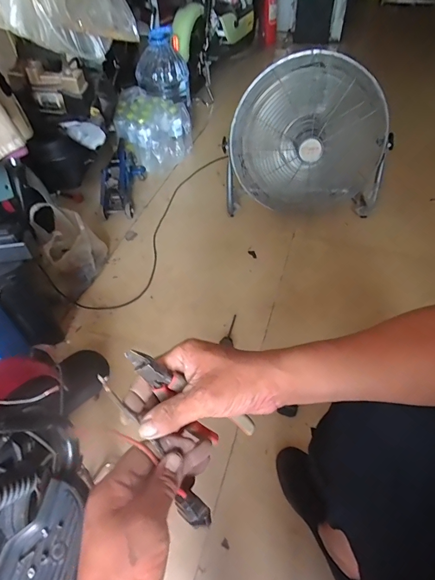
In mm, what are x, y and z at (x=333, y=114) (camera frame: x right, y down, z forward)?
(349, -528, 1089)

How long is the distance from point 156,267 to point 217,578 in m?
0.827

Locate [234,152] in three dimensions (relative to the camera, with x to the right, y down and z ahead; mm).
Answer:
(57, -451, 1188)

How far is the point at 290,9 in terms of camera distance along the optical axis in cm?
228.1

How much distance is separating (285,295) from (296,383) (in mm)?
861

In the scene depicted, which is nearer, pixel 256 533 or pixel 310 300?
pixel 256 533

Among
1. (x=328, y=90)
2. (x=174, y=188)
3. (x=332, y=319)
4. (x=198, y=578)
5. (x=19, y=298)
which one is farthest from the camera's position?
(x=174, y=188)

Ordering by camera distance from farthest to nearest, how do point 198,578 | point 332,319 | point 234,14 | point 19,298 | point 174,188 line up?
point 234,14 → point 174,188 → point 332,319 → point 19,298 → point 198,578

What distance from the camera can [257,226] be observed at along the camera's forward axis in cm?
125.6

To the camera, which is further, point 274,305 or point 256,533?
point 274,305

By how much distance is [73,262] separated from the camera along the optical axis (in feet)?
3.543

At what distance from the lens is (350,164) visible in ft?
4.036

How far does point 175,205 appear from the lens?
4.672ft

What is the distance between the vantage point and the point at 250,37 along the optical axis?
2.276 metres

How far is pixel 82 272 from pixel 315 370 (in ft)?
3.108

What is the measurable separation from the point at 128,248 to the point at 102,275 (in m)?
0.144

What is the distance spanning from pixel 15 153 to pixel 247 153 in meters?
0.668

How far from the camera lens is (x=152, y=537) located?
26.1 cm

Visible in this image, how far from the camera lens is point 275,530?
735 mm

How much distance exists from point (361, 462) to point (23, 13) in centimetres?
105.2

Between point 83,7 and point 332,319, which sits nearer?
point 83,7

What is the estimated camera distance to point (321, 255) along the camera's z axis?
1.272 meters

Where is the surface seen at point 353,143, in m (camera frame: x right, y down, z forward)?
(0.431, -0.465, 1.148)
